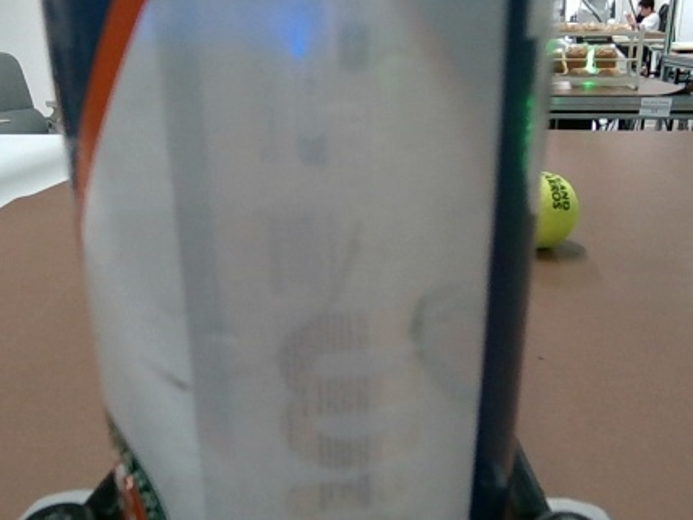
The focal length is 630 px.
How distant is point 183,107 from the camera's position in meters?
0.075

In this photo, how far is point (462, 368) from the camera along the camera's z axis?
9.1 centimetres

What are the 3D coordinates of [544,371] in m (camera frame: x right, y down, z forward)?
(0.113, 0.063, 0.354)

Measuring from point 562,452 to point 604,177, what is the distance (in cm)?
57.3

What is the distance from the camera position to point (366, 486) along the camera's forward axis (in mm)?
92

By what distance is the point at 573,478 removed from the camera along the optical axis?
27.1 centimetres

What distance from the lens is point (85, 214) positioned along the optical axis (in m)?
0.090

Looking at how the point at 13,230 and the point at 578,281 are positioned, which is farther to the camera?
the point at 13,230

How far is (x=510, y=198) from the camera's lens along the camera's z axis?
8.6 centimetres

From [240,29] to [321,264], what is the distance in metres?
0.030

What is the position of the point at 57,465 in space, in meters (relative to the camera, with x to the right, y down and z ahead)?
(-0.132, 0.094, 0.293)

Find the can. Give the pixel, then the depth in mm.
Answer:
(310,232), 79 mm

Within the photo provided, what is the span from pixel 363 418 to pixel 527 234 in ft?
0.118

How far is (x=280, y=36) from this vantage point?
71 mm

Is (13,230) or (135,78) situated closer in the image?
(135,78)

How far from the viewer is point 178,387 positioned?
8.9cm

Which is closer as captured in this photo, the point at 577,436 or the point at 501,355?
the point at 501,355

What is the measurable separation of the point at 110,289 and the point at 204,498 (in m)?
0.033
